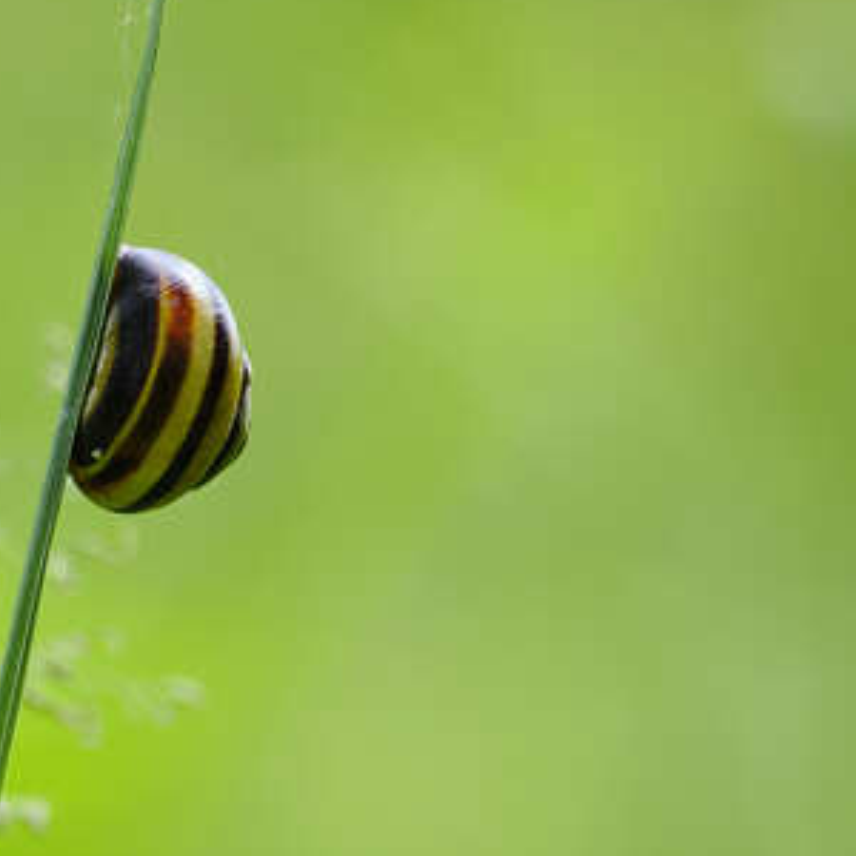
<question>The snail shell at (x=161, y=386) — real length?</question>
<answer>2.0 centimetres</answer>
